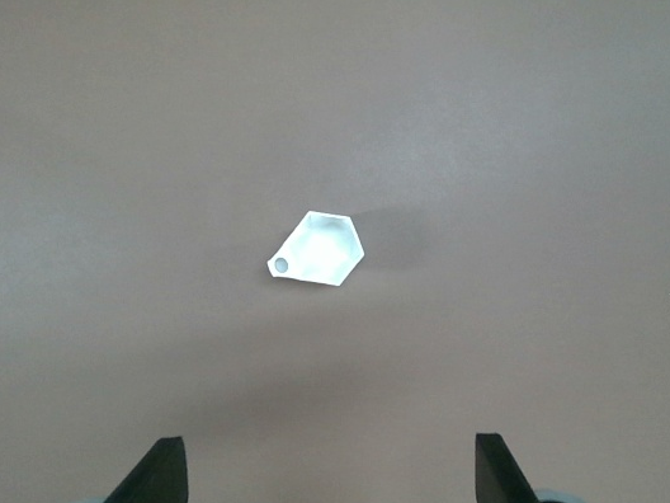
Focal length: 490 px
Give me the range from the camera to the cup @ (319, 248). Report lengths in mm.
Around 624 millimeters
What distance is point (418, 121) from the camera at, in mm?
Around 617 millimeters
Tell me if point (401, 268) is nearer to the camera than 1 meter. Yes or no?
Yes
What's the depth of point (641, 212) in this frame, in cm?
Around 60.1 centimeters
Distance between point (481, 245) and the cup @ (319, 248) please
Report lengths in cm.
Around 20.8 centimeters
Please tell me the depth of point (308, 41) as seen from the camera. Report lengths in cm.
Around 62.1 centimeters
